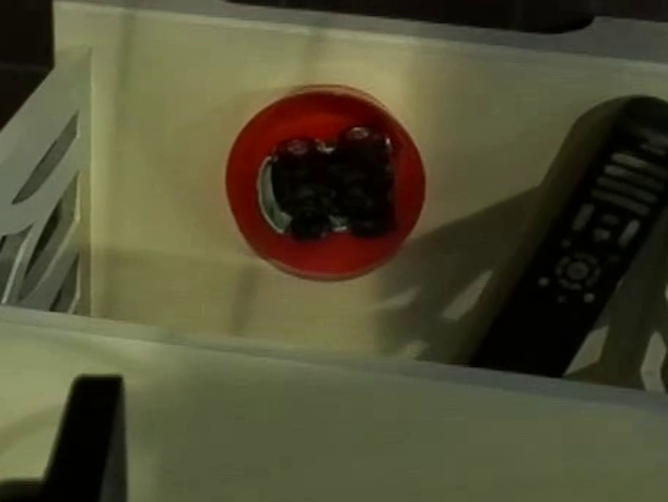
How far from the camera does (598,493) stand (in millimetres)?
401

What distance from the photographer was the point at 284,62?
0.65 metres

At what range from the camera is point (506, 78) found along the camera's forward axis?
0.65m

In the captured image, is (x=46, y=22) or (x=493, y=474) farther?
(x=46, y=22)

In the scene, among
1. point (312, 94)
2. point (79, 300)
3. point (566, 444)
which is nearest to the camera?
point (566, 444)

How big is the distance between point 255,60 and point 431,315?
0.693 feet

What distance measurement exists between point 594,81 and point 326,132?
0.525 feet

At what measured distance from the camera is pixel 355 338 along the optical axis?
742 millimetres

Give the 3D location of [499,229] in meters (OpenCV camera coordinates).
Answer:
(0.103, -0.014, 0.697)

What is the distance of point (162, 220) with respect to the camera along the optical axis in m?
0.70

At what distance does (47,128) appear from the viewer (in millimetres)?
564

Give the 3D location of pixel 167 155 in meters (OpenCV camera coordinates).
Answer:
(-0.107, -0.061, 0.679)

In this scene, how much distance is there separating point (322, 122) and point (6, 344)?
11.40 inches

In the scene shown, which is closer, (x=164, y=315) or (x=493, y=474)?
(x=493, y=474)

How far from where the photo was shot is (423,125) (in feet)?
2.18

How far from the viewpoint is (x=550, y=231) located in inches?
26.52

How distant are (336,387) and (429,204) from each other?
12.64 inches

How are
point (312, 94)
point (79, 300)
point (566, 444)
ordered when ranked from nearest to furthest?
point (566, 444)
point (312, 94)
point (79, 300)

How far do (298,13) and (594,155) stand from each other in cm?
19.5

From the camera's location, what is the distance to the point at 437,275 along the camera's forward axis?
71.5 centimetres

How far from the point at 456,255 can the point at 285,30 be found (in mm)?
185

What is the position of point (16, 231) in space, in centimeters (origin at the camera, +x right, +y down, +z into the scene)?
(-15.8, -1.0, 52.1)
